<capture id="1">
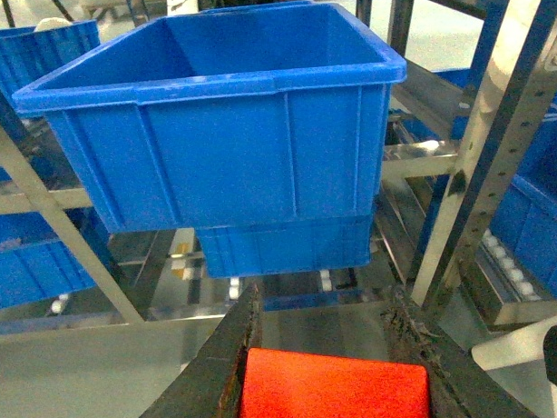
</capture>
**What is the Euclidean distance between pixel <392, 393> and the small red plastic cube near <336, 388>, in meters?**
About 0.017 meters

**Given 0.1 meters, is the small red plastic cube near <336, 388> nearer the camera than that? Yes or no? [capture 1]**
Yes

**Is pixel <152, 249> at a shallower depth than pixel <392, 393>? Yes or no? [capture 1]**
No

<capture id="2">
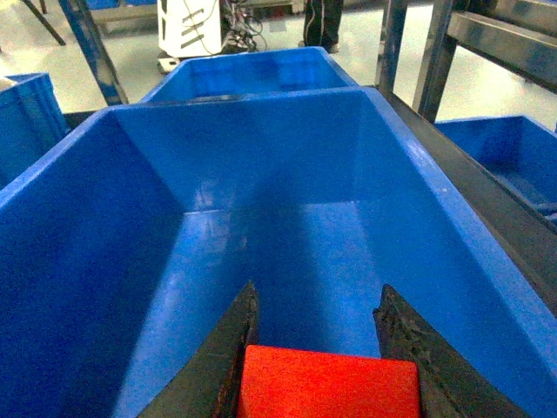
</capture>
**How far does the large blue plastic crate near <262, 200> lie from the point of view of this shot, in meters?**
About 0.529 meters

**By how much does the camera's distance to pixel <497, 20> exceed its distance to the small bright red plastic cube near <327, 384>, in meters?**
About 0.556 meters

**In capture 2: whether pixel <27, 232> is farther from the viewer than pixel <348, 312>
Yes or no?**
No

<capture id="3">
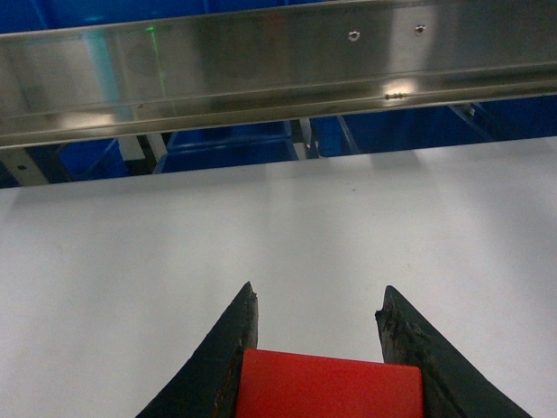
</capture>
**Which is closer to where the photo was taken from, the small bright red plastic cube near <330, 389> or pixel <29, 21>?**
The small bright red plastic cube near <330, 389>

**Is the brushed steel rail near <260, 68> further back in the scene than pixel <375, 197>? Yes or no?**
No

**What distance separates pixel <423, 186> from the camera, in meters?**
About 0.408 meters

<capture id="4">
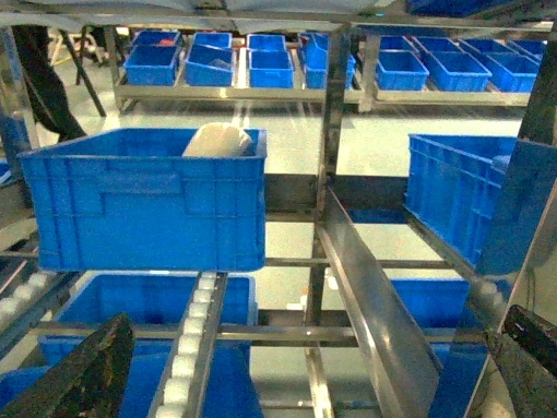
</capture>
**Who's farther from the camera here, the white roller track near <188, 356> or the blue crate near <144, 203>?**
The blue crate

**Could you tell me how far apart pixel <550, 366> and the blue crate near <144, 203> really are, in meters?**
About 0.554 meters

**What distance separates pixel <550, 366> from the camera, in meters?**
About 0.085 meters

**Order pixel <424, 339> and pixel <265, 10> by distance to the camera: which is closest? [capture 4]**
Pixel <424, 339>

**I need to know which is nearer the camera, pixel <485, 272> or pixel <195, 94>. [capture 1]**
Pixel <195, 94>

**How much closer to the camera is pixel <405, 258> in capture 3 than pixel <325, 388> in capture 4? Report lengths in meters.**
0.726 meters

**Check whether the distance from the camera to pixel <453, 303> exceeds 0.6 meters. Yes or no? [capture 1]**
Yes

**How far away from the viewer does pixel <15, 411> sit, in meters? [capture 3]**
About 0.277 meters

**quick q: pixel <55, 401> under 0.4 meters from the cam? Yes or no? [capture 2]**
Yes

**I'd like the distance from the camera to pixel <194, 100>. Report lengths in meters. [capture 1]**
About 0.328 meters

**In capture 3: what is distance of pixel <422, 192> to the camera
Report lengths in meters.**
About 0.402 meters

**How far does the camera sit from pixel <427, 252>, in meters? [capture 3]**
About 0.346 meters

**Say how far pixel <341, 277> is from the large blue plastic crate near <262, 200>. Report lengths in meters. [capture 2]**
About 0.182 meters

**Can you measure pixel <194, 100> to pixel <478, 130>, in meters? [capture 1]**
About 0.427 meters

